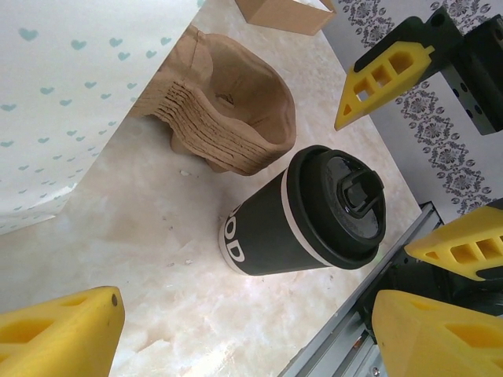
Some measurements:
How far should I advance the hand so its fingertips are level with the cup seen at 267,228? 11.4 centimetres from the fingertips.
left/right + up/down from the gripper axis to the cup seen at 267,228 The sideways and vertical offset from the gripper's axis to the cup seen at 267,228 is 1.3 centimetres to the right and 4.6 centimetres down.
